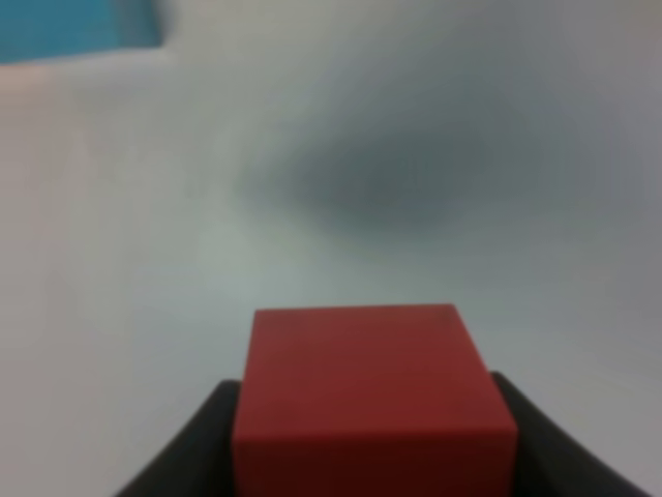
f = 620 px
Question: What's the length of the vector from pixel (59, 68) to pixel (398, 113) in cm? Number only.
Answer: 11.4

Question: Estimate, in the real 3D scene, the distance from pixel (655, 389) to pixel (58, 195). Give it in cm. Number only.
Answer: 22.8

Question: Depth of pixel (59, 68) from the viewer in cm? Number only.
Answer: 21.0

